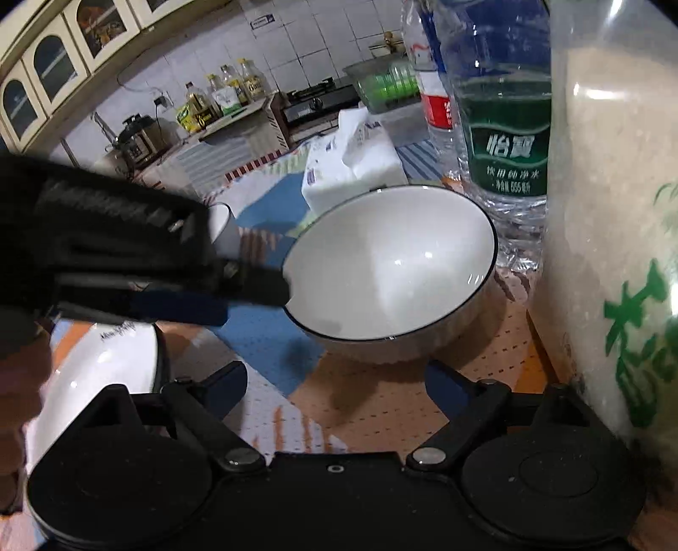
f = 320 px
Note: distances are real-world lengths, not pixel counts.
Straight-line distance, the point at 307,352 to the point at 271,43: 159.4 cm.
The distance from the camera to the point at 307,352 is 20.6 cm.
From the viewpoint of this photo, the point at 398,55 is 36.3 cm away.
The point at 518,117 is at a depth of 11.5 cm.
